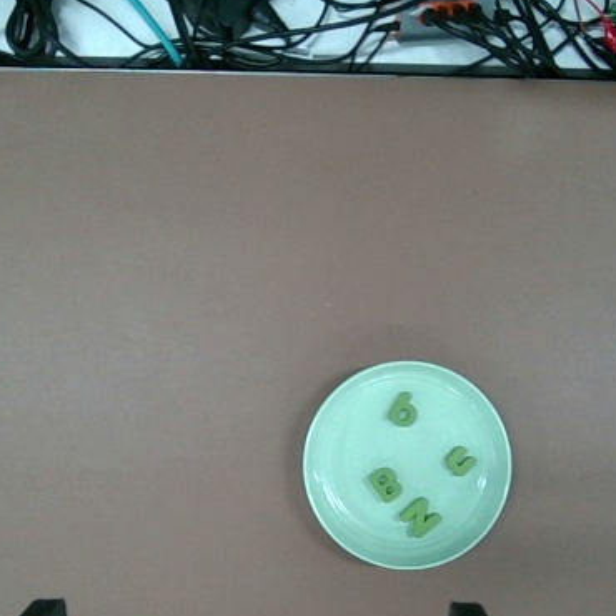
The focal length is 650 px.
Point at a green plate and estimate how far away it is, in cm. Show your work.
Location: (365, 430)
Edge pixels: (303, 465), (510, 465)
Size in pixels = 510 - 303 = 207 px
True size: about 19.9 cm
Depth = focal length * true size / size in pixels = 650 * 19.9 / 207 = 62.5 cm
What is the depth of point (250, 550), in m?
0.641
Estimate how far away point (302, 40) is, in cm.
65.8
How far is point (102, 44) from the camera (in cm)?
65.8
